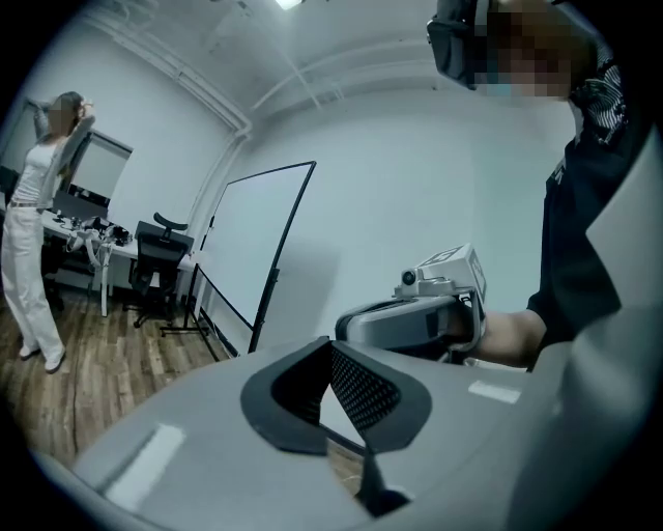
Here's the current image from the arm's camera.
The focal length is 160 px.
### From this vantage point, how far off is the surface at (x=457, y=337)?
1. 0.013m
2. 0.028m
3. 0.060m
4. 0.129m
4

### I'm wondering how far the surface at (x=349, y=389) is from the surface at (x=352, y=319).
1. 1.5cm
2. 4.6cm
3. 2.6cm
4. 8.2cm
2

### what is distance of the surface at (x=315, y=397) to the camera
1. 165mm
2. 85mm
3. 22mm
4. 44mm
2

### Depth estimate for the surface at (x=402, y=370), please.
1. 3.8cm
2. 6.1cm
2

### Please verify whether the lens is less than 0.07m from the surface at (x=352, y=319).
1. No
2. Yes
1

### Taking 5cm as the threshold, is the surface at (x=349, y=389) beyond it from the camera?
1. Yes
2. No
1

